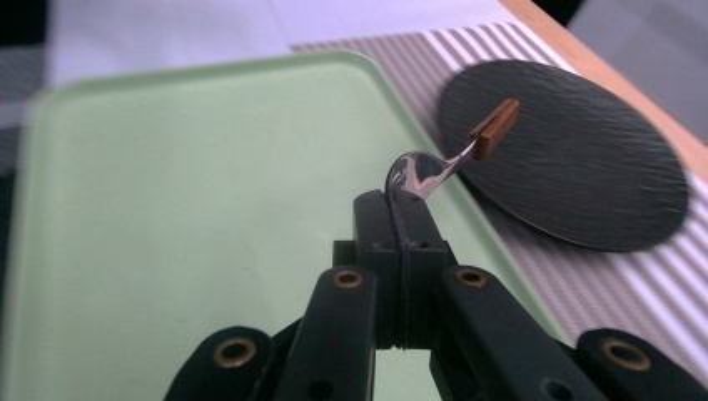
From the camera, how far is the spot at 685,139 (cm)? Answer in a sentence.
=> Seen from the camera, the spot at 685,139 lies at a depth of 36.2 centimeters.
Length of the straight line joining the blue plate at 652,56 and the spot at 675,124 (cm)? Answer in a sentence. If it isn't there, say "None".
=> None
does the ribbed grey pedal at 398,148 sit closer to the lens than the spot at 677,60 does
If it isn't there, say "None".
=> None
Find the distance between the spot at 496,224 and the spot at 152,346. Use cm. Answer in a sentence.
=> The distance separating the spot at 496,224 and the spot at 152,346 is roughly 22.7 centimeters.
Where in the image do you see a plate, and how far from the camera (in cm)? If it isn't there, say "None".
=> 576,149, 31.3 centimeters
